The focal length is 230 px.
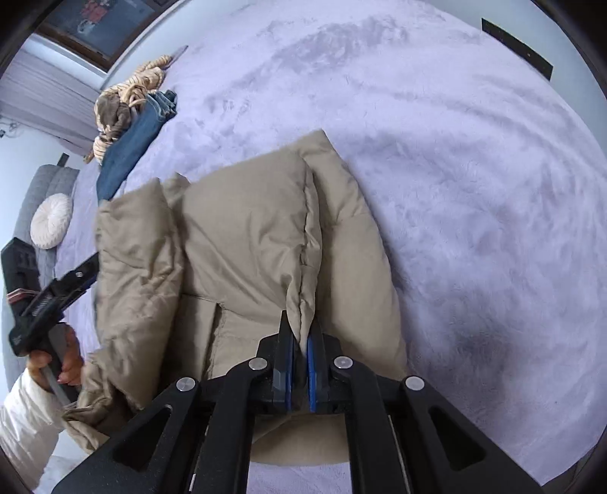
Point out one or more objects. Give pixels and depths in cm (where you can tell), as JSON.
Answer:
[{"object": "round white cushion", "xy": [51, 220]}, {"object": "jacket", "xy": [247, 227], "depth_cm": 14.2}]

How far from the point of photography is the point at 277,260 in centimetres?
12.6

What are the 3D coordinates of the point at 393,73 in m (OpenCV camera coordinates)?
(0.118, -0.225, 0.198)

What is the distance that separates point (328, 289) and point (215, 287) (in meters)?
0.08

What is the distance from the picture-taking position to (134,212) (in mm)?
166

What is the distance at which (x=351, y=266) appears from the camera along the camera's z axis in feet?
0.44

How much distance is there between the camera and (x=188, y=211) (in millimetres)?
176

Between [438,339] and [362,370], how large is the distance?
9.8 centimetres

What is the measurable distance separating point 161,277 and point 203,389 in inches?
4.78

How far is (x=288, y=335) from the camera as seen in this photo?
9.4 centimetres

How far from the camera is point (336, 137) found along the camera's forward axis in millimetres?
216

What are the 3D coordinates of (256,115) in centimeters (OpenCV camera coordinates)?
(-5.6, -20.0, 27.9)

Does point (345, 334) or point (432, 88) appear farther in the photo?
point (432, 88)

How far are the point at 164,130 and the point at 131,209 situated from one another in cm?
43.9

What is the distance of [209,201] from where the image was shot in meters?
0.17

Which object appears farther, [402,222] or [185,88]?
[185,88]

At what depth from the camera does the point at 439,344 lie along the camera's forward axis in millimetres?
133

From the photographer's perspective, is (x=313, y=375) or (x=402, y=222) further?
(x=402, y=222)
